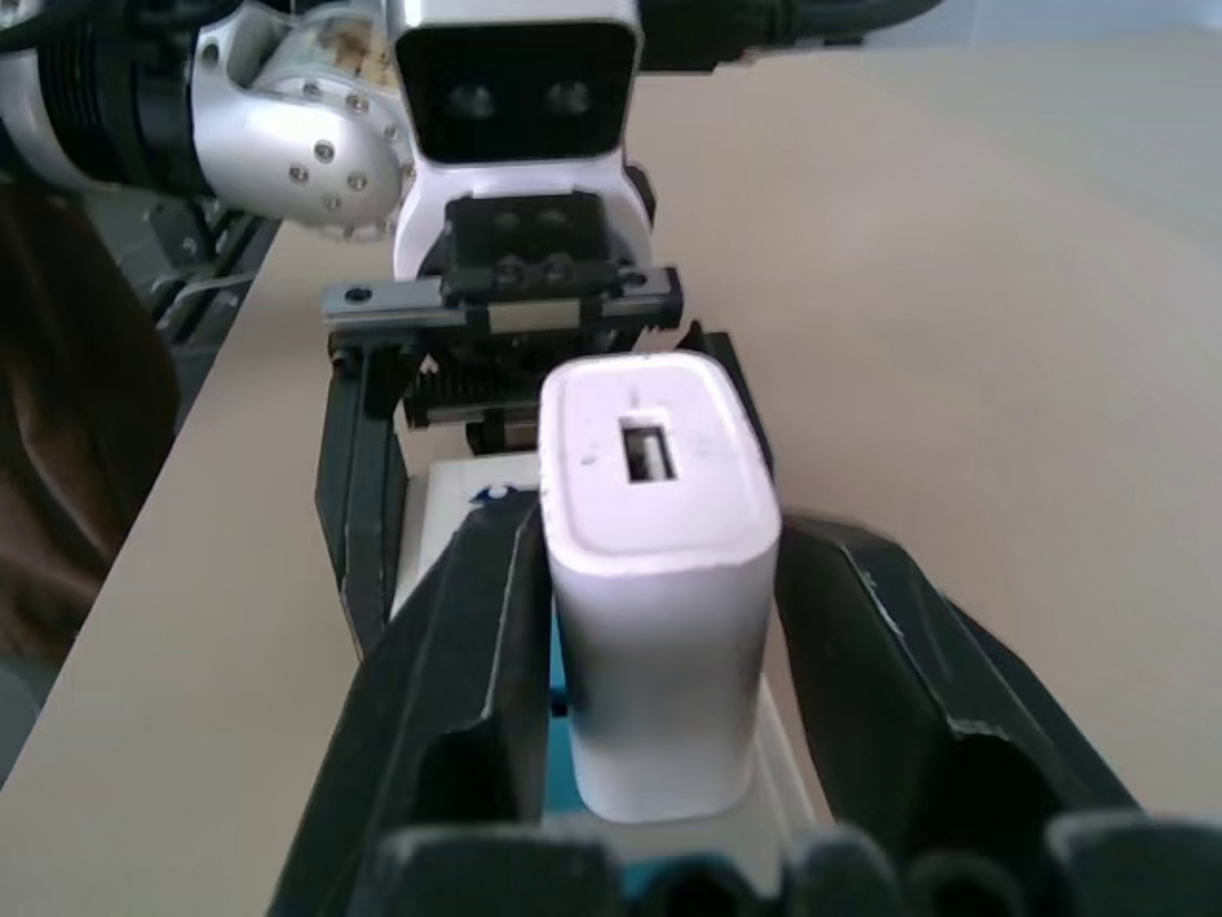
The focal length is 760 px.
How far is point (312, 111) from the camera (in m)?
0.222
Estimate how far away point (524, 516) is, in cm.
8.4
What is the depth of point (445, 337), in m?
0.156
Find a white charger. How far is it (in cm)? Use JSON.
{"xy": [655, 486], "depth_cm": 8.3}
